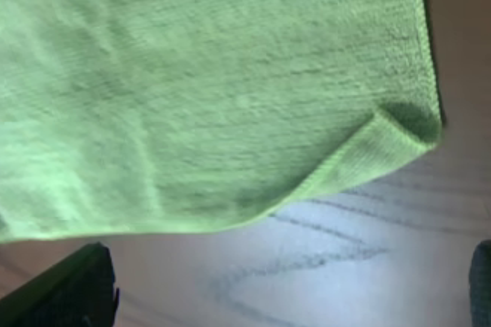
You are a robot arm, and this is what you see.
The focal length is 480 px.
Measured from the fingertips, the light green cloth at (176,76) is 17.0 cm away.
